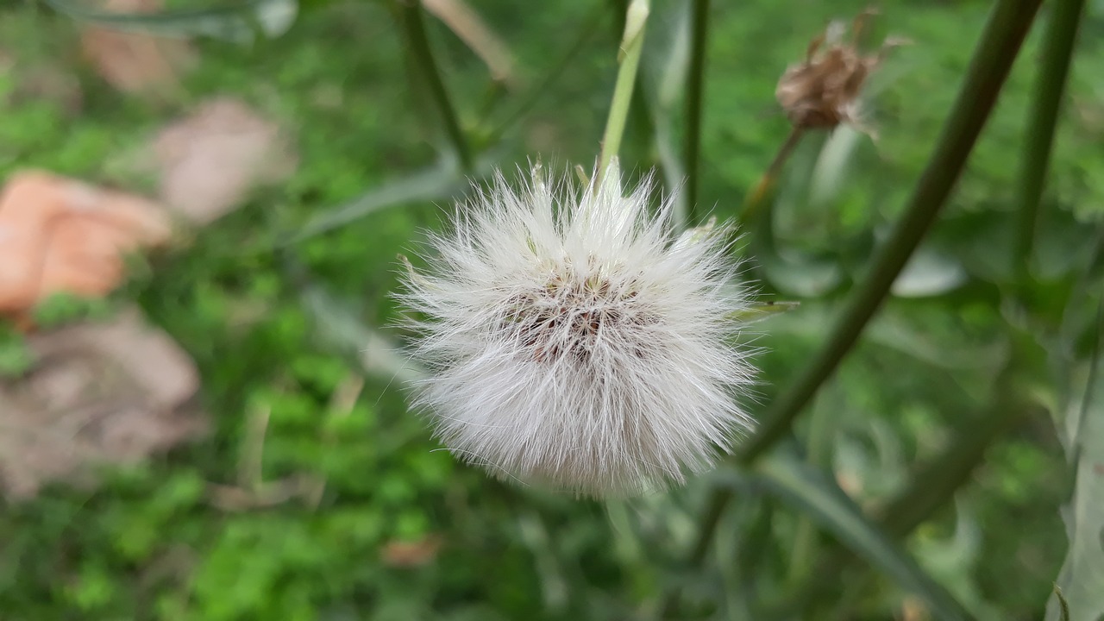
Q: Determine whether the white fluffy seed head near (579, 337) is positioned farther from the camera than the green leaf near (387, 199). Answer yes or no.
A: no
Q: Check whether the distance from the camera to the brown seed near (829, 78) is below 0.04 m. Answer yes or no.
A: no
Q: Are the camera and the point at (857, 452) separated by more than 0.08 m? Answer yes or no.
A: yes
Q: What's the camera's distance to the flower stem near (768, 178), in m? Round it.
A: About 0.08 m.
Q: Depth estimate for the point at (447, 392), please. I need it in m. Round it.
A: The depth is 0.07 m.
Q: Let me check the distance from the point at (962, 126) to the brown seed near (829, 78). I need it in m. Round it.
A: approx 0.02 m
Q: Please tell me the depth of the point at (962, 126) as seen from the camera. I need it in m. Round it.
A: It's 0.06 m away.
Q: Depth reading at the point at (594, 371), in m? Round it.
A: Close to 0.07 m.
